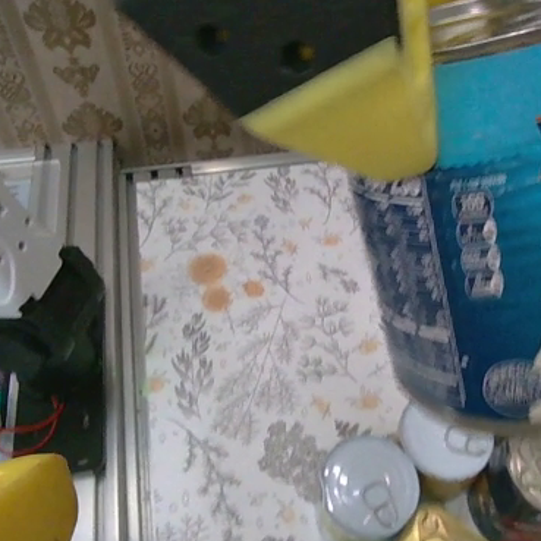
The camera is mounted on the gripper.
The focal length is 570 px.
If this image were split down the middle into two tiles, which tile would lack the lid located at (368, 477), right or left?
left
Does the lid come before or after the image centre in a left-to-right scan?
after
